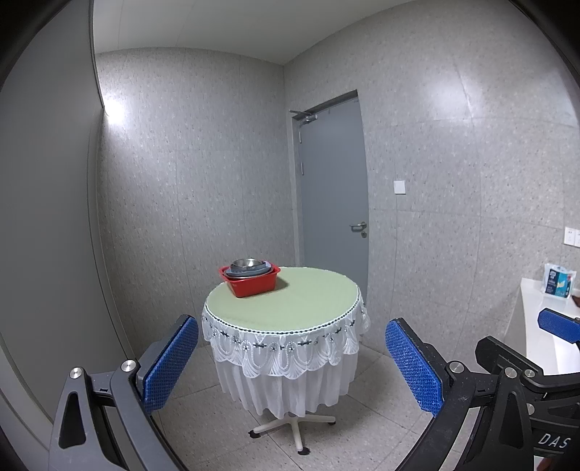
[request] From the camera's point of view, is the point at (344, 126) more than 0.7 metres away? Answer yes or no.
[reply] yes
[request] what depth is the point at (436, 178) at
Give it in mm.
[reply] about 1016 millimetres
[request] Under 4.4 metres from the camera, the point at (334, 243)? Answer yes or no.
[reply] yes
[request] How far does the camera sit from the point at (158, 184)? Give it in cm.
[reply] about 157.1 centimetres
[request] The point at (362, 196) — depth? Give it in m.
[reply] about 1.580 metres
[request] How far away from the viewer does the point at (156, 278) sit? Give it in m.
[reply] about 1.680 metres
